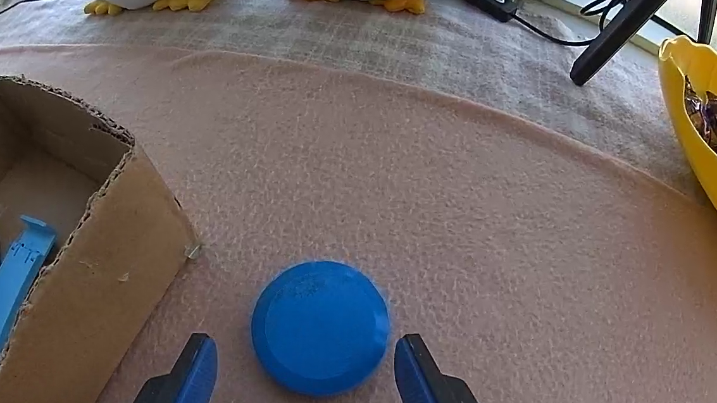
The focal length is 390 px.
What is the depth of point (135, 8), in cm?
28.0
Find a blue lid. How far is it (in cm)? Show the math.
Location: (321, 322)
Edges: (251, 328), (389, 328)
Size in pixels = 389 - 251 = 138 px
Physical size: about 4.9 cm
Depth = focal length * physical size / size in pixels = 390 * 4.9 / 138 = 13.8 cm
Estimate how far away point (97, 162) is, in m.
0.165
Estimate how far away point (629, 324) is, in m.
0.129
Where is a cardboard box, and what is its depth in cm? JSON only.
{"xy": [23, 148], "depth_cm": 20.3}
